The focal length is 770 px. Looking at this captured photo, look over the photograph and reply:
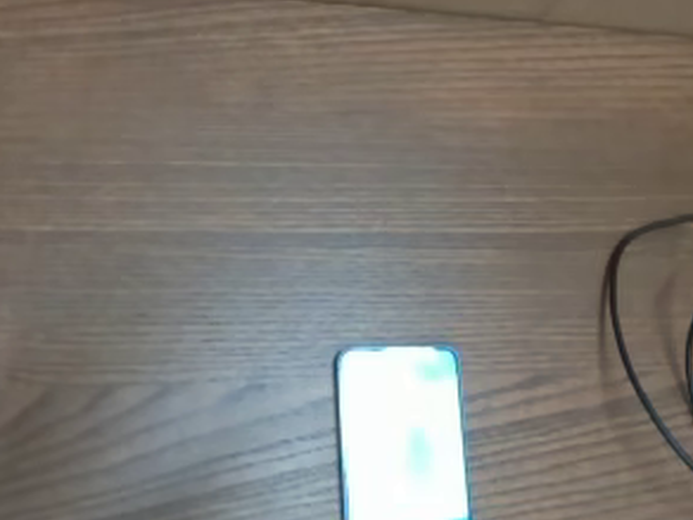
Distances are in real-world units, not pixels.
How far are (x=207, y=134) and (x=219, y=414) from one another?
0.563ft

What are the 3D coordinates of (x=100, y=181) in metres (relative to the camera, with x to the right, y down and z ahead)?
(-0.145, -0.046, 0.457)

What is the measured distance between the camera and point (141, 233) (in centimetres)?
45.4

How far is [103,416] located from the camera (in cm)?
42.2

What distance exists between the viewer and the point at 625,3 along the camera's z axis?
549 mm

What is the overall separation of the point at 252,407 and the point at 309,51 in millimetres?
235

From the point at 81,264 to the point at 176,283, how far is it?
0.054 m

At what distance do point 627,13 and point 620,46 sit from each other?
0.024 m

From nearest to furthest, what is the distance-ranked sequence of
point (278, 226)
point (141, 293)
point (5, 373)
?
point (5, 373) → point (141, 293) → point (278, 226)

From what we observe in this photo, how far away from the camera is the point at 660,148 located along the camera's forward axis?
55.9 cm

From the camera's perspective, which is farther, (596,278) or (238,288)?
(596,278)

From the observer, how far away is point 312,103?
19.81 inches

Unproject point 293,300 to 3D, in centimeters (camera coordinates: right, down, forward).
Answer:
(-3.2, 2.5, 46.5)

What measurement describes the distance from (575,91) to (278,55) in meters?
0.214

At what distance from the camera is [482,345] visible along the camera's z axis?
48.5 centimetres

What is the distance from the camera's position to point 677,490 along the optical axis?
0.491 m

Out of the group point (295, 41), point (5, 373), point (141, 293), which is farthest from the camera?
point (295, 41)

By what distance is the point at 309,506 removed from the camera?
43.5cm

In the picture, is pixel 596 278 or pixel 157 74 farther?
pixel 596 278

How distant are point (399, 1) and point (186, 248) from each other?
22.7 cm

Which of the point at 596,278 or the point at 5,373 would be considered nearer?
the point at 5,373

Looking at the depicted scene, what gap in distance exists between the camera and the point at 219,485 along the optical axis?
426mm

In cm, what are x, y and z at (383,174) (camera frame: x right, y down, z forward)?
(2.4, -5.5, 50.1)
